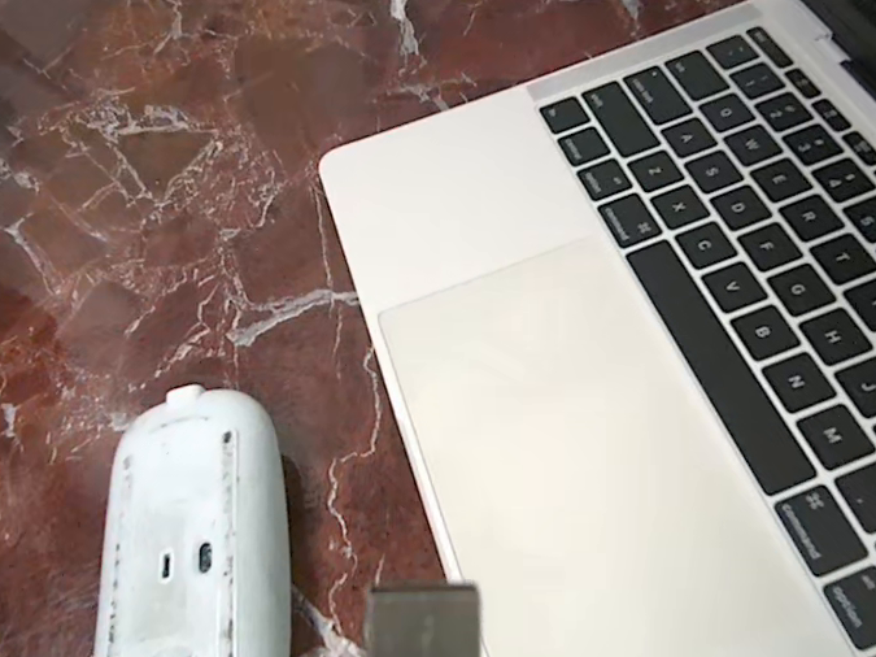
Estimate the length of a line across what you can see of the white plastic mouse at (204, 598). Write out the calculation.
Actual size ≈ 5.4 cm
Opposite edges: (101, 589), (288, 607)
Size in the image = sqrt((288 - 101)^2 + (607 - 589)^2) = 188 px
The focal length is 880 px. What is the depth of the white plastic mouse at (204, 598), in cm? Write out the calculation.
Distance = focal length * actual size / size in the image = 880 * 5.4 / 188 = 25.3 cm
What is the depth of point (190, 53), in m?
0.44
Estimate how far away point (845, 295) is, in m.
0.28
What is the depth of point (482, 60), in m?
0.40
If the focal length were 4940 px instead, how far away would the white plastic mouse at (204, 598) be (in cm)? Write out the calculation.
Distance = focal length * actual size / size in the image = 4940 * 5.4 / 188 = 141.9 cm
